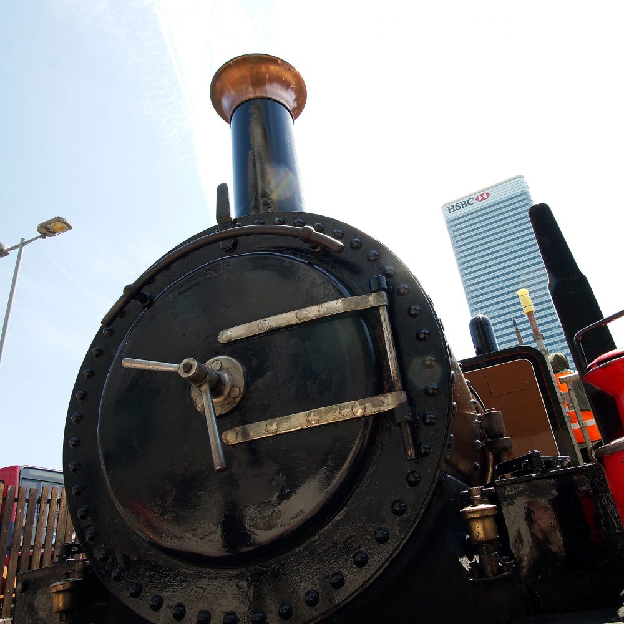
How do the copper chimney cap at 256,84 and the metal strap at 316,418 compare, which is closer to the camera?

metal strap

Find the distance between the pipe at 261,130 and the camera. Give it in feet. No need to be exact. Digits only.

13

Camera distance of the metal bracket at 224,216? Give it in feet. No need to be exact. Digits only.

10

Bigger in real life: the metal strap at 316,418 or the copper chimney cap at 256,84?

metal strap

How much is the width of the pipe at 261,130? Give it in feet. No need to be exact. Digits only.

1

